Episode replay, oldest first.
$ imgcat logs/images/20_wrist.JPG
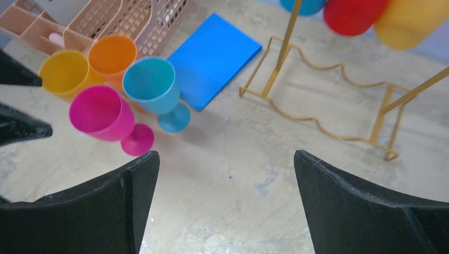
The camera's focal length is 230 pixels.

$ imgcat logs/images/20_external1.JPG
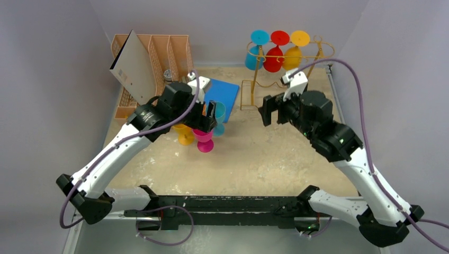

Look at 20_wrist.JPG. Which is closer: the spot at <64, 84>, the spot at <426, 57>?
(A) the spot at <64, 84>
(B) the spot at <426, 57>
(A)
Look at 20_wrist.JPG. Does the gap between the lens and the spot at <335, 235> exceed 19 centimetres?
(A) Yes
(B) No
(B)
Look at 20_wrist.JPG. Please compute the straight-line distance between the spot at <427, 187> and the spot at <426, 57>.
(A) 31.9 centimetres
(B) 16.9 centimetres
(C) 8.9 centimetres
(A)
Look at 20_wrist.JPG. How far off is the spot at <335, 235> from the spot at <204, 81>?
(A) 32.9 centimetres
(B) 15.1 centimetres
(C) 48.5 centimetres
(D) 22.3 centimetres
(C)
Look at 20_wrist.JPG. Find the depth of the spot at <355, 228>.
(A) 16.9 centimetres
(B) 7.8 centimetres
(B)
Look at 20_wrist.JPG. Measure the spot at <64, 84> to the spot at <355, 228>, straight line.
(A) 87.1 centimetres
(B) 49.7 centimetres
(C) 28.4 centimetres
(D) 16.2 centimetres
(B)
